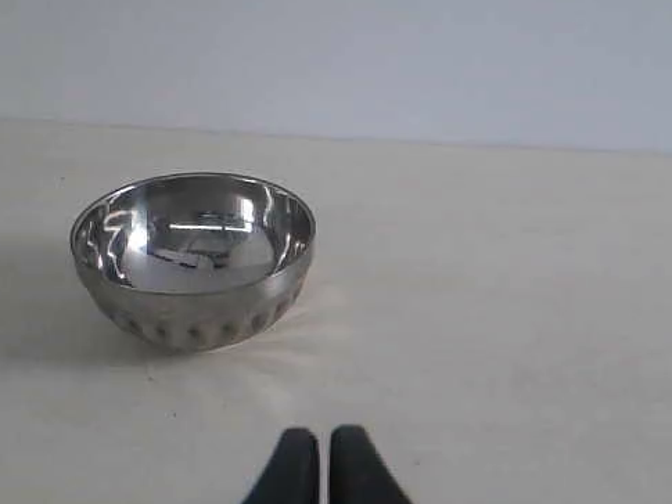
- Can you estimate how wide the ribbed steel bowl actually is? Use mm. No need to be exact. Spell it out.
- one hundred twenty-five millimetres
